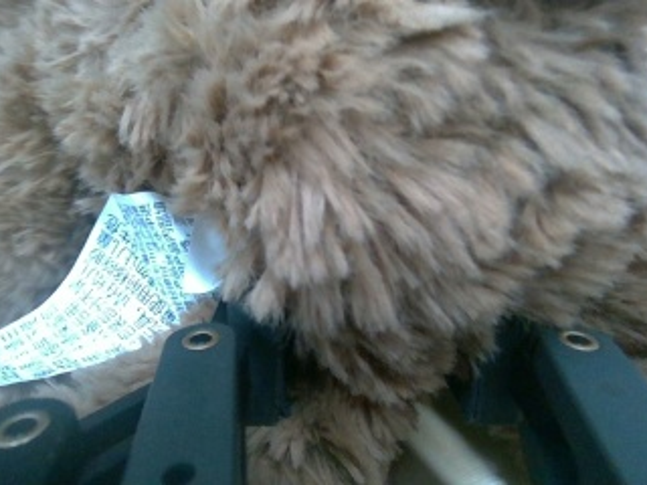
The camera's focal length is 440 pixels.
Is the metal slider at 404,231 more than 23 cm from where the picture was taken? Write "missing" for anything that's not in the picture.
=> missing
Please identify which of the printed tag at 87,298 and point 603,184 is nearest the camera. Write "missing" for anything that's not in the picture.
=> Point 603,184.
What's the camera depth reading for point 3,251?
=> 11.8 cm.
